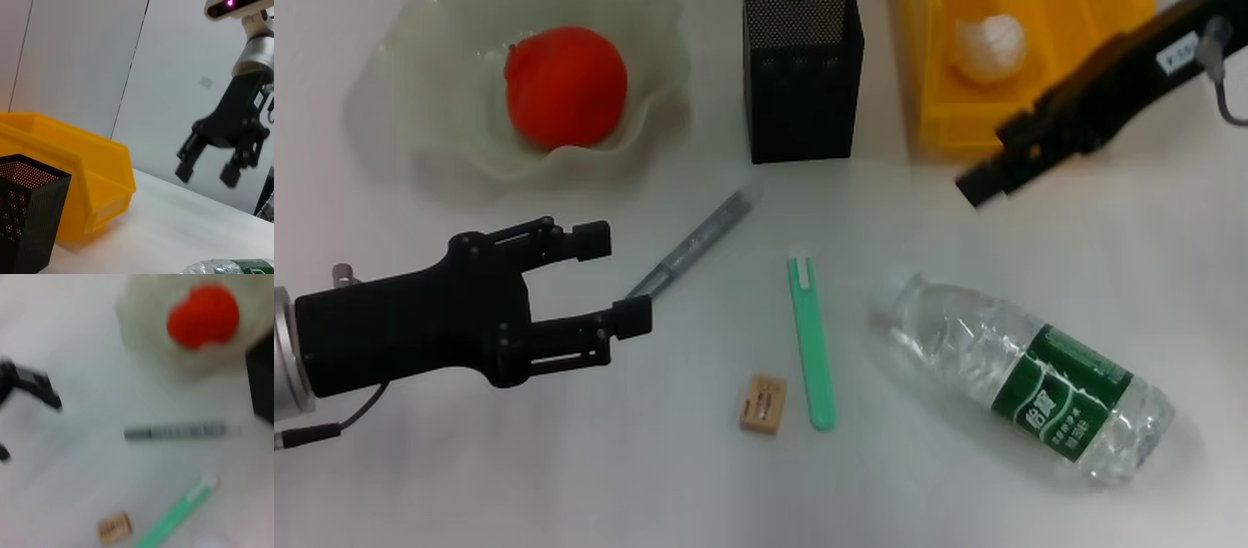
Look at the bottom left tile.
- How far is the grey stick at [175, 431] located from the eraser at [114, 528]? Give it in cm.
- 12.7 cm
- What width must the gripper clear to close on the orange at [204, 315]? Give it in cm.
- 8.5 cm
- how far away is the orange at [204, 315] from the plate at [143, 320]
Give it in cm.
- 10.3 cm
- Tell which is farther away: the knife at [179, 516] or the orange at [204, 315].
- the orange
